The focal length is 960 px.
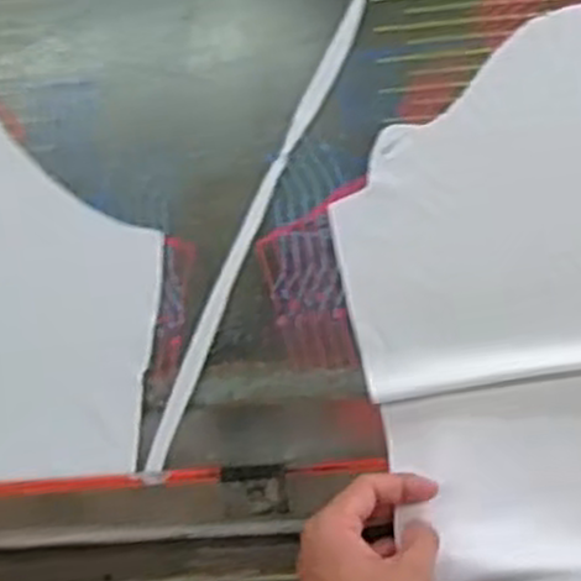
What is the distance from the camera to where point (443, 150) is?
2.001 feet

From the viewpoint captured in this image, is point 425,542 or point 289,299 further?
point 289,299

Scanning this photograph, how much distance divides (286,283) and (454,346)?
0.381 ft

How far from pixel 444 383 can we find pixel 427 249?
0.286 feet

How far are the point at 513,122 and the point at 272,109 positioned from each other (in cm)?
15.7

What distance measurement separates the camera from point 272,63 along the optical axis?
0.63m

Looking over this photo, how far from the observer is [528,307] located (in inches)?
23.83

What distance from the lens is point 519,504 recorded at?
1.915 feet

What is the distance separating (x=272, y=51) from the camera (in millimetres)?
627

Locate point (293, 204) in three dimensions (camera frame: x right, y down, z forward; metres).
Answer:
(0.003, -0.056, 0.624)

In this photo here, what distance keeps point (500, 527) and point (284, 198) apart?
24.8 cm

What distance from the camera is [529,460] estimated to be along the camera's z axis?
1.938 ft

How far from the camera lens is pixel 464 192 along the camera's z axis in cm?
60.9

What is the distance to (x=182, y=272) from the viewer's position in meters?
0.63

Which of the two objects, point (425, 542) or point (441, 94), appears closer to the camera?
point (425, 542)

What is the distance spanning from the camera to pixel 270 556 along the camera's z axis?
2.114ft

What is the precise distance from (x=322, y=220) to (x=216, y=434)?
0.16 m

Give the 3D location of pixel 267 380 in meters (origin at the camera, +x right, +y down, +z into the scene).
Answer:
(-0.014, 0.058, 0.632)

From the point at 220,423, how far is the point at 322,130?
204 mm

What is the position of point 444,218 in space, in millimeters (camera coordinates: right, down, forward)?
(100, -47, 611)

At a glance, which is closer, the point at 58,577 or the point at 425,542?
the point at 425,542
